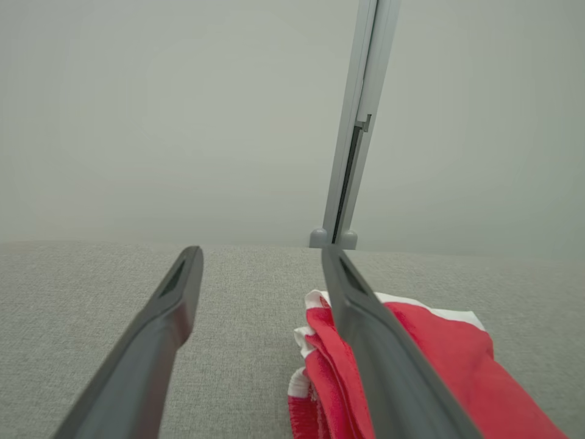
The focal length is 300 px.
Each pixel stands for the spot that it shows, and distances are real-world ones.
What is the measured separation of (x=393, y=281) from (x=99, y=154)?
632mm

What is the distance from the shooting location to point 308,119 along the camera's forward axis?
2.071 feet

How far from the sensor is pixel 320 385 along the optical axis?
145mm

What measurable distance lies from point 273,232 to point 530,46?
64.0 centimetres

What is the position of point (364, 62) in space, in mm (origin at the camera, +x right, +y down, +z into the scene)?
(138, -303, 597)

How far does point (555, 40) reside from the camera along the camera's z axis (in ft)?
1.963

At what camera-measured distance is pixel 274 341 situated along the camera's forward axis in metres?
0.238

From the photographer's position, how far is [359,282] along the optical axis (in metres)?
0.088

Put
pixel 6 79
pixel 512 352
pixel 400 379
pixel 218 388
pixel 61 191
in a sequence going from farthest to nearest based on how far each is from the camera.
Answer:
pixel 61 191, pixel 6 79, pixel 512 352, pixel 218 388, pixel 400 379

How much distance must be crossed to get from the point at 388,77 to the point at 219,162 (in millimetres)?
382

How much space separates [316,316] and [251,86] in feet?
1.728

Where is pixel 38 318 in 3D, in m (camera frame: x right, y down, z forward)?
(-0.219, 0.085, 0.235)

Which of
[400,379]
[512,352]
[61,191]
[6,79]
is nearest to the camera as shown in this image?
[400,379]

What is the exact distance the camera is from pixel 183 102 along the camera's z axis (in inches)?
23.26

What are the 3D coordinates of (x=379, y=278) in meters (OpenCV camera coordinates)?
(0.098, 0.067, 0.343)

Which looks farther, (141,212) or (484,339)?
(141,212)

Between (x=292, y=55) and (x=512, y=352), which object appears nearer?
(x=512, y=352)

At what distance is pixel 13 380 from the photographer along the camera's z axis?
18.1 cm

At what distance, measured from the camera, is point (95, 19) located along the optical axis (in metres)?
0.514

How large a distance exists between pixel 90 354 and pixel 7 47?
648mm

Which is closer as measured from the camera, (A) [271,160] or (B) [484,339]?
(B) [484,339]

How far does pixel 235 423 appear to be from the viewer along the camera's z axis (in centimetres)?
17.6

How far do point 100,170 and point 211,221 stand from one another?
0.872ft
